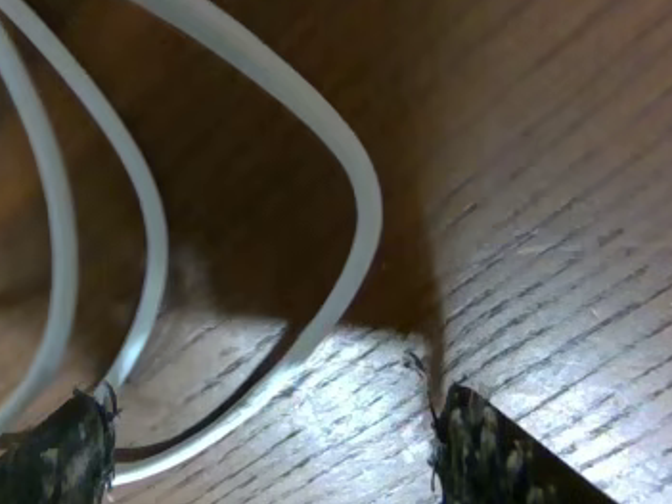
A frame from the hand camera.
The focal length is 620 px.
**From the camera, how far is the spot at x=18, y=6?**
Estimated at 8.2 centimeters.

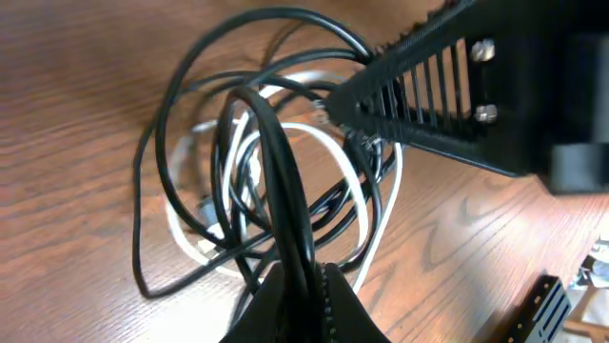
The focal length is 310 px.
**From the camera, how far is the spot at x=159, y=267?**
Estimated at 24.8 centimeters.

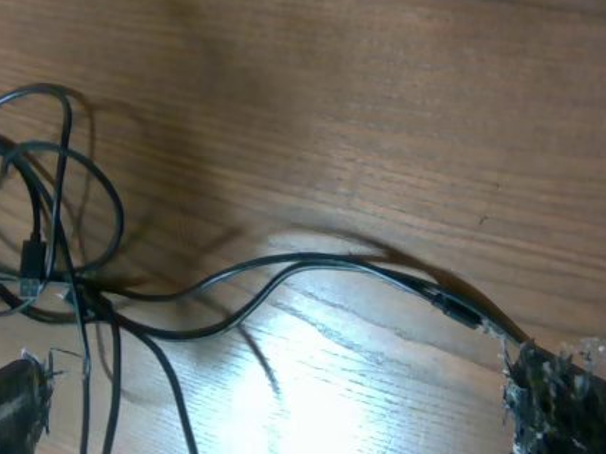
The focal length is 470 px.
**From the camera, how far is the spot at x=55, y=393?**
Estimated at 33.8 centimeters.

